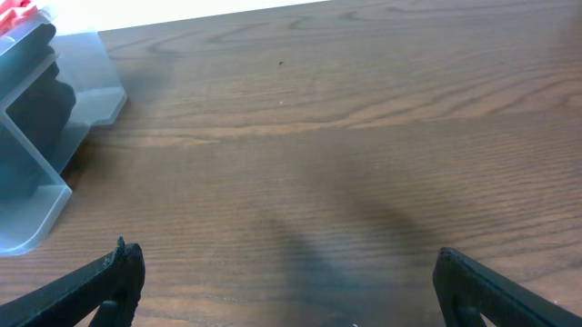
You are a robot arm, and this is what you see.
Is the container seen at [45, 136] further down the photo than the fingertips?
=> no
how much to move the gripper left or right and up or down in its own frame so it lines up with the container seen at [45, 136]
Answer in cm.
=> 25.3 centimeters to the left, 3.0 centimeters down
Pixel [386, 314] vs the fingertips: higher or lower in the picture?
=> lower
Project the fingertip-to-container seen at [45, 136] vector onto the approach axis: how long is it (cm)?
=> ~21.3 centimeters
